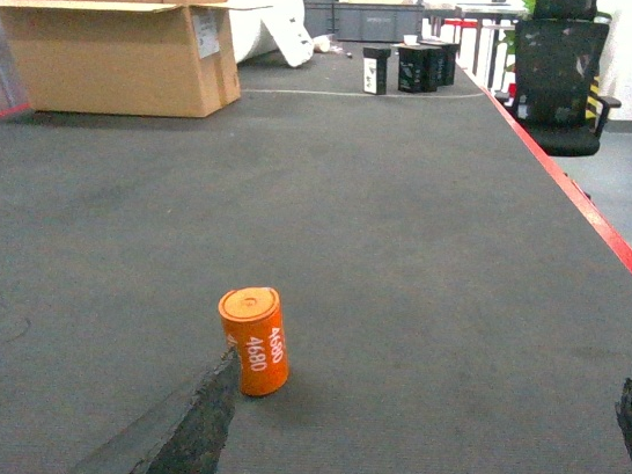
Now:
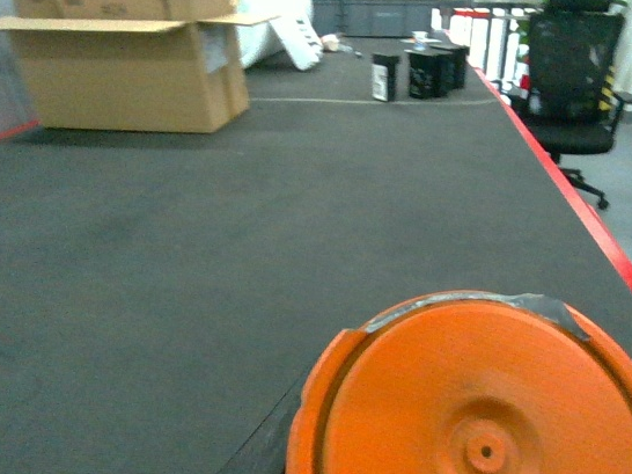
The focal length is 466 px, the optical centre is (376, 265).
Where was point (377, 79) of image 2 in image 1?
[368, 72]
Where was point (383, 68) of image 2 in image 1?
[374, 61]
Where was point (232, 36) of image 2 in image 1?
[225, 23]
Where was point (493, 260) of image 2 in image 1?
[480, 225]
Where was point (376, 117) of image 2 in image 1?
[366, 107]
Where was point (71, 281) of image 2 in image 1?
[61, 238]
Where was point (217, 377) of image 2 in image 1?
[207, 318]
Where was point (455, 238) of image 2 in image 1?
[443, 207]
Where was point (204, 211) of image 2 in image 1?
[195, 182]
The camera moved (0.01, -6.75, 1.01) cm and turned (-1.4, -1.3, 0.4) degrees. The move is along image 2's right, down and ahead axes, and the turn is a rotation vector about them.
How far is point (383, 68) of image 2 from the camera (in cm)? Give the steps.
Same point in image 1: (374, 61)
Lens distortion: small
With the camera's turn undone = (374, 61) rotated by (1.4, 1.3, -0.4) degrees = (383, 47)
Disparity in y = 47 - 68 = -21 px
Pixels from centre = 47 - 265 = -218 px
Depth = (focal length * move down - pixels from centre * move ahead) / disparity = (466 * (-6.75) - (-218) * 1.01) / (-21) = (-3145.5 - (-220.18)) / (-21) = -2925.32 / (-21) = 139.3 cm
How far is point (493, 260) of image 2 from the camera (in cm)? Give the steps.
Same point in image 1: (480, 225)
Lens distortion: small
With the camera's turn undone = (480, 225) rotated by (1.4, 1.3, -0.4) degrees = (491, 212)
Disparity in y = 212 - 260 = -48 px
Pixels from centre = 212 - 265 = -53 px
Depth = (focal length * move down - pixels from centre * move ahead) / disparity = (466 * (-6.75) - (-53) * 1.01) / (-48) = (-3145.5 - (-53.53)) / (-48) = -3091.97 / (-48) = 64.4 cm
